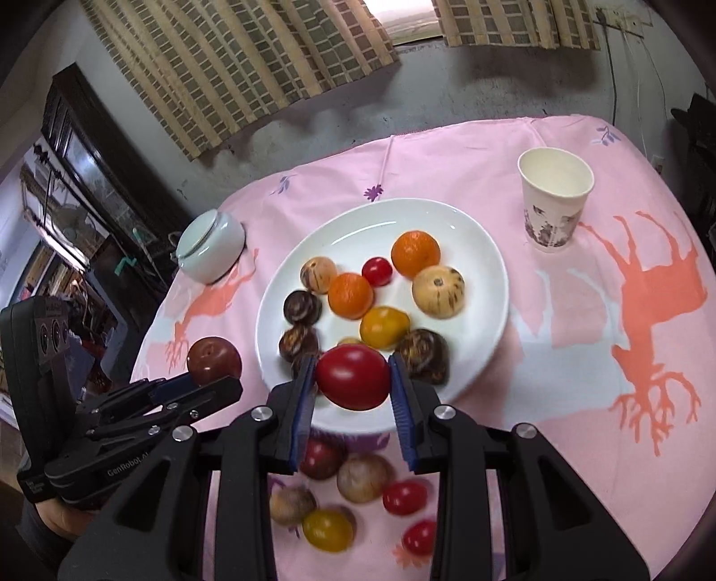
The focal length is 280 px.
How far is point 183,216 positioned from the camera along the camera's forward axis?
1.307 metres

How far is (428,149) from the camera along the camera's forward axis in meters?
0.380

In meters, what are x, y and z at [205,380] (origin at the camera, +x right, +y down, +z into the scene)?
(-0.098, 0.058, 0.156)

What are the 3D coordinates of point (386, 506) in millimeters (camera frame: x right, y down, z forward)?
(23, 156, 155)

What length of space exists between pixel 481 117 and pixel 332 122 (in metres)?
0.522

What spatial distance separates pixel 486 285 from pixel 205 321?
0.400 m

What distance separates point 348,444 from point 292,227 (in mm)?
316

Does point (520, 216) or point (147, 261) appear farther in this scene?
point (147, 261)

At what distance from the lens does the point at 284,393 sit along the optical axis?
0.295 feet

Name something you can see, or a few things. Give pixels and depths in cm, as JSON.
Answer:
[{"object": "paper cup", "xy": [555, 204], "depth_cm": 16.7}, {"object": "bright red tomato", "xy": [354, 376], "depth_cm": 10.5}]

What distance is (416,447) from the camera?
0.214 ft

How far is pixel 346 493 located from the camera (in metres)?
0.167

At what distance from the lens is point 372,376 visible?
106mm

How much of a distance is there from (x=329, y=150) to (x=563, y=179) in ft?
3.057

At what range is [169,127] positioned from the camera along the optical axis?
2.580ft

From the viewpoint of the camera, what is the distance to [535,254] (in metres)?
0.228

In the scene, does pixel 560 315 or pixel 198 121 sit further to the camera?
pixel 198 121

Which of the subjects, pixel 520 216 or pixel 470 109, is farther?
pixel 470 109
